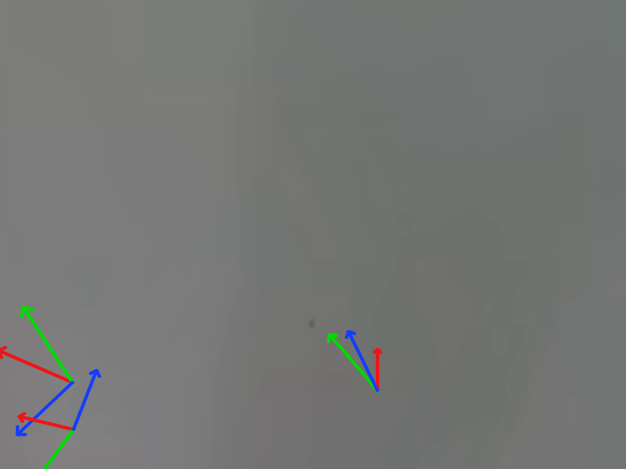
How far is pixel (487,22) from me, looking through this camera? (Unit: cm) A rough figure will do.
51

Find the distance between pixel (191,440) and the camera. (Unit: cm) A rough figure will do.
47

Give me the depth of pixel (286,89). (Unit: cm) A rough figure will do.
48

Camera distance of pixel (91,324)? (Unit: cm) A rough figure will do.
46

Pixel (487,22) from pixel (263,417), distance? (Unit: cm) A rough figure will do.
18

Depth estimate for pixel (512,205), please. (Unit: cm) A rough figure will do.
52

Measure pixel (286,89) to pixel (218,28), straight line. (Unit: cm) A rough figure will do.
3

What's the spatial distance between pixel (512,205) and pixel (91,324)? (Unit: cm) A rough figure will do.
18

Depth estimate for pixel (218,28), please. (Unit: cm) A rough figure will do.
47

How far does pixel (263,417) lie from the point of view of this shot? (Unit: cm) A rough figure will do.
48

